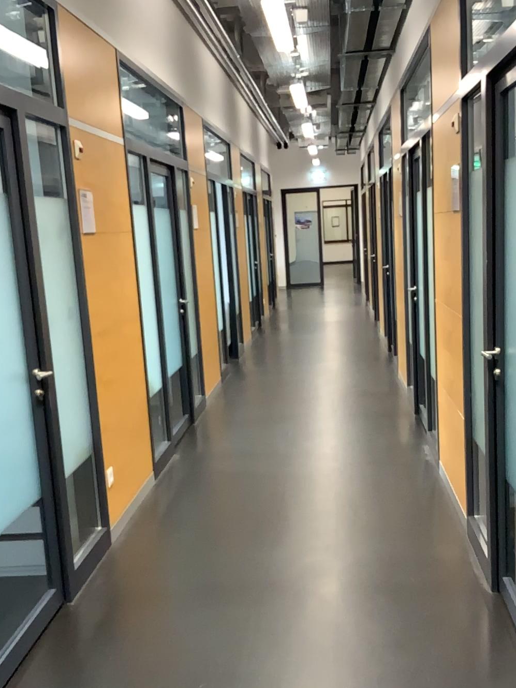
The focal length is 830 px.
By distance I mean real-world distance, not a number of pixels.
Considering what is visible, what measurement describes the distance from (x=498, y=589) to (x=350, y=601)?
0.63 metres

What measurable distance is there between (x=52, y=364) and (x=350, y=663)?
69.9 inches

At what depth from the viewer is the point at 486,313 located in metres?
3.83

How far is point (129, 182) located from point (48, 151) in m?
1.19

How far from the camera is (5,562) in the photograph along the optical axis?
12.5 ft

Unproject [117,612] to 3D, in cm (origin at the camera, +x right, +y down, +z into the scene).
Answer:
(-58, 112, 344)

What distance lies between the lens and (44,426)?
354cm

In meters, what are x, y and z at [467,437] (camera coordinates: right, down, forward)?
(1.03, 0.46, 4.05)

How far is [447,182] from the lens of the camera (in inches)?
154

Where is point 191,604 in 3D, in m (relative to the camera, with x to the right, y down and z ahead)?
(-0.28, 1.10, 3.46)

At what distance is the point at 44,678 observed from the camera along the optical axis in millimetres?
2941

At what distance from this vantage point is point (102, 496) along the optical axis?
4269mm

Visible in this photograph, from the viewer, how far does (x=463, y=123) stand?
12.3ft

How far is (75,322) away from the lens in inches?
161

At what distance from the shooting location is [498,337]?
384cm
